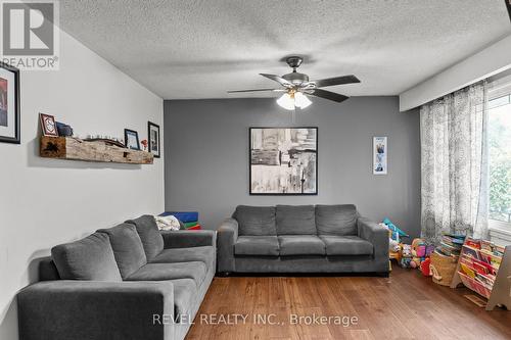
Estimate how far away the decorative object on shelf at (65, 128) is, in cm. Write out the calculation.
Edges: (56, 129), (73, 129)
Physical size ≈ 12.8 cm
Apparent size = 73 - 56 = 17 px
Focal length ≈ 340 px
Depth = focal length * physical size / apparent size = 340 * 12.8 / 17 = 256.0 cm
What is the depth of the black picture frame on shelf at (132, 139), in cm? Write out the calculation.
Edges: (132, 129), (132, 149)
Physical size ≈ 24.4 cm
Apparent size = 149 - 129 = 20 px
Depth = focal length * physical size / apparent size = 340 * 24.4 / 20 = 414.8 cm
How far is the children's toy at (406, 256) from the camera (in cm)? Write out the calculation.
Edges: (407, 244), (405, 267)
Physical size ≈ 32.7 cm
Apparent size = sqrt((407 - 405)^2 + (267 - 244)^2) = 23 px
Depth = focal length * physical size / apparent size = 340 * 32.7 / 23 = 483.4 cm
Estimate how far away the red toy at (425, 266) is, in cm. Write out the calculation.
Edges: (426, 257), (426, 276)
Physical size ≈ 23.4 cm
Apparent size = 276 - 257 = 19 px
Depth = focal length * physical size / apparent size = 340 * 23.4 / 19 = 418.7 cm
